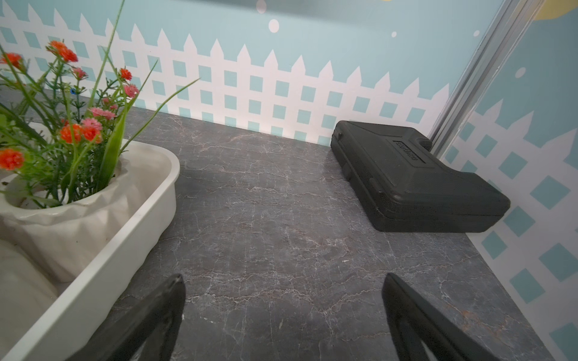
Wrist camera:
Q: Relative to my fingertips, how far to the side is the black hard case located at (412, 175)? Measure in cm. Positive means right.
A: +17.9
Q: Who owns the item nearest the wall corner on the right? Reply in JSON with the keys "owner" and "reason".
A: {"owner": null, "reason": "I can't tell who owns it from a photo."}
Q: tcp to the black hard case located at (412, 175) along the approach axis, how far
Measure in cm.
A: 19.6
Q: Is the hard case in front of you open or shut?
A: It's shut.
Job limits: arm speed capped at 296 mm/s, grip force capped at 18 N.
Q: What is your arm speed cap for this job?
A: 296 mm/s
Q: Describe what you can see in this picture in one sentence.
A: A black hard case lies on a dark marble-patterned surface, with red and pink flowers in a white container on the left and a white picket-fence pattern on the blue walls behind.
